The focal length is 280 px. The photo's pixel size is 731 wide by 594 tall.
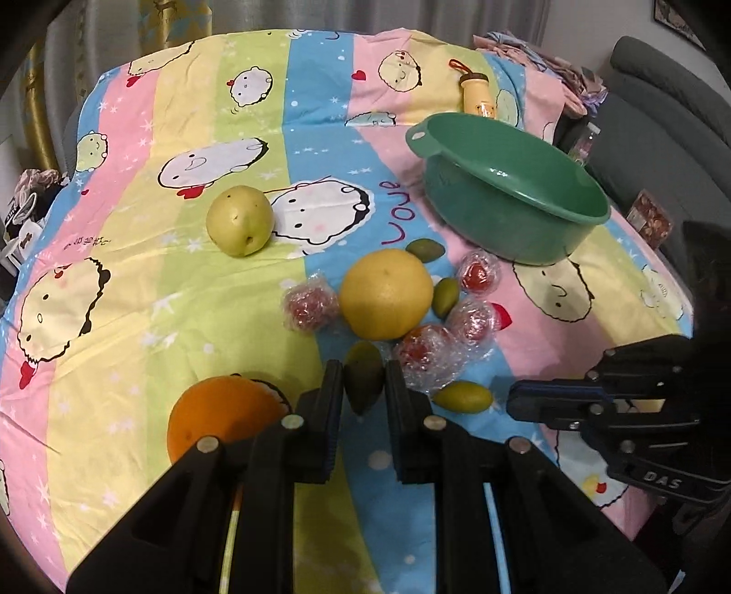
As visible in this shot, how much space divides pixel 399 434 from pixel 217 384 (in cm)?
8.2

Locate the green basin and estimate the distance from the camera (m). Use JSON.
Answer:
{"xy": [512, 188], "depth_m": 0.162}

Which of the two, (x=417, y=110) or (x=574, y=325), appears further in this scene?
(x=417, y=110)

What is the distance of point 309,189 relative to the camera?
10.86 inches

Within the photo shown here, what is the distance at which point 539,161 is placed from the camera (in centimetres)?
27.6

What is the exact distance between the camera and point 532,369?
0.540 ft

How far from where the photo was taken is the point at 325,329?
17.4 cm

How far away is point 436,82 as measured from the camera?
1.409 feet

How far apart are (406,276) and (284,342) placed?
0.084 m

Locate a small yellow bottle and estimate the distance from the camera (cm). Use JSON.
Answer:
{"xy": [478, 94], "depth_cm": 41.3}

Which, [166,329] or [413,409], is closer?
[413,409]

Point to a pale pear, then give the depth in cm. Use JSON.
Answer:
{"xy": [240, 220], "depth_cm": 18.2}

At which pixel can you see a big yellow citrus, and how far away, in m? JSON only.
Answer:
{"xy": [386, 294], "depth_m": 0.148}

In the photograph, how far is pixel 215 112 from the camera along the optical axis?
35.2cm

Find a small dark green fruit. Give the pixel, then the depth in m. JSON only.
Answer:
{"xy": [362, 375], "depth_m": 0.115}

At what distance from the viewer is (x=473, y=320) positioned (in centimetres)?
15.4

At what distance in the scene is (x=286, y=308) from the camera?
0.159m

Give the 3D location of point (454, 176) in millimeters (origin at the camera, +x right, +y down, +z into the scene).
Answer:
(68, -94, 194)

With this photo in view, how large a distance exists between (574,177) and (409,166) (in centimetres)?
21.1

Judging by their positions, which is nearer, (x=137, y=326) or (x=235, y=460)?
(x=235, y=460)

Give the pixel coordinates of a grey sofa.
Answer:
(663, 119)

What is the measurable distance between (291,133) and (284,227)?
25.2 cm

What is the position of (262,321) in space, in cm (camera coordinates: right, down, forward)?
(-6.8, 1.5, 17.2)
